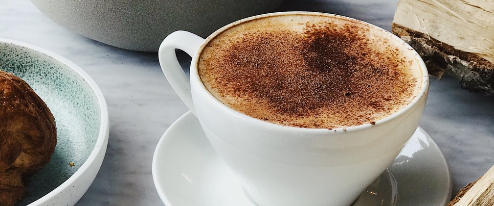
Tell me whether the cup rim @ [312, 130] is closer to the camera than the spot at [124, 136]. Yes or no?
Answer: yes
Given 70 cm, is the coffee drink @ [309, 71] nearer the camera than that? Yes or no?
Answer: yes
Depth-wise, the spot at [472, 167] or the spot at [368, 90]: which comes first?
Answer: the spot at [368, 90]
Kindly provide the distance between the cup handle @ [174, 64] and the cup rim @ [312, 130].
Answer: 9.3 cm
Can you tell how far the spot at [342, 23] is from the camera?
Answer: 35.3 cm
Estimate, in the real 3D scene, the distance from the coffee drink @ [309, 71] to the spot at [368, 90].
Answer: 2.7 cm
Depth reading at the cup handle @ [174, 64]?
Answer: 35.3 cm
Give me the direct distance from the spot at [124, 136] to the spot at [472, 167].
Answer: 17.2 cm
